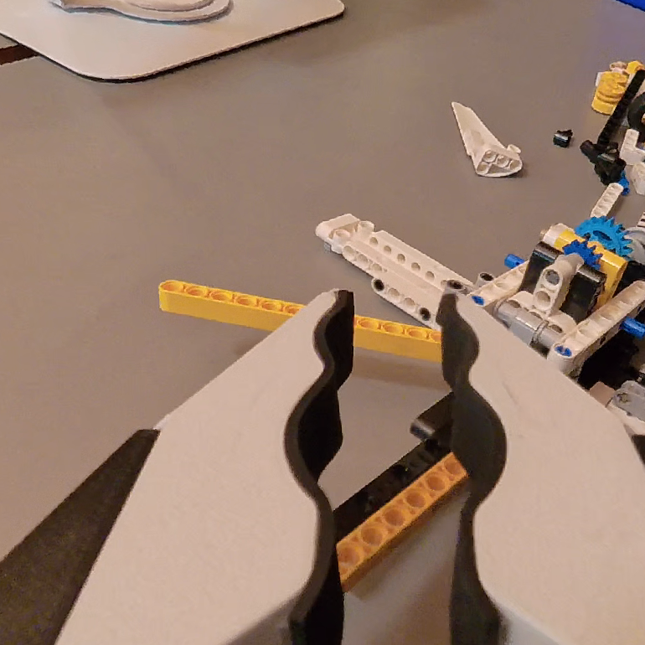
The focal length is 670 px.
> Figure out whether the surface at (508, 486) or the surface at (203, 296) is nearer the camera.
The surface at (508, 486) is closest.
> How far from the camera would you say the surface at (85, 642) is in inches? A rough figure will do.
Its depth is about 3 in.
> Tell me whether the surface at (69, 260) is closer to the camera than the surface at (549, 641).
no
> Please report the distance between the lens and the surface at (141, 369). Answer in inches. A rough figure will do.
That's 10 in.
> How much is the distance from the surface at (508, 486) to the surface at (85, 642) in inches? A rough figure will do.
Around 2 in, point to point.
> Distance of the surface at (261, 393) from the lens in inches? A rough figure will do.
Estimated at 4 in.
